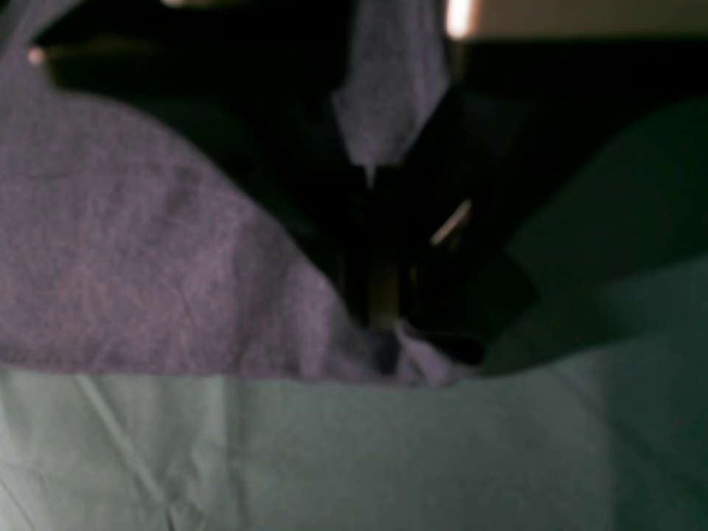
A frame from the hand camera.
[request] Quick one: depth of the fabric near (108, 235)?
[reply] 22.0 cm
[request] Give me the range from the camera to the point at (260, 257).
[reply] 16.4 cm
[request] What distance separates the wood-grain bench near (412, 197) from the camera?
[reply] This image doesn't seem to have a wood-grain bench in it.
